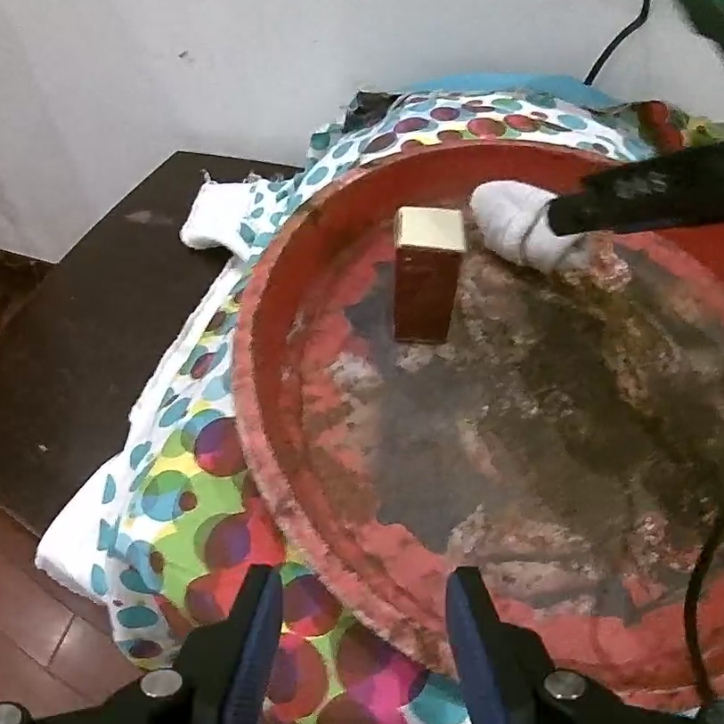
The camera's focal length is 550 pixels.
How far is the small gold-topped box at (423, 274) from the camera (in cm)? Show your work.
Actual size ≈ 2.8 cm
Opposite edges: (394, 274), (459, 276)
Size in the image = √((459 − 394)² + (276 − 274)²) = 65 px
Depth = focal length × actual size / size in the image = 550 × 2.8 / 65 = 23.7 cm
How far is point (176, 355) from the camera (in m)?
0.445
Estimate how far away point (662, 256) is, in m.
0.305
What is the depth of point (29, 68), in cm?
58.5
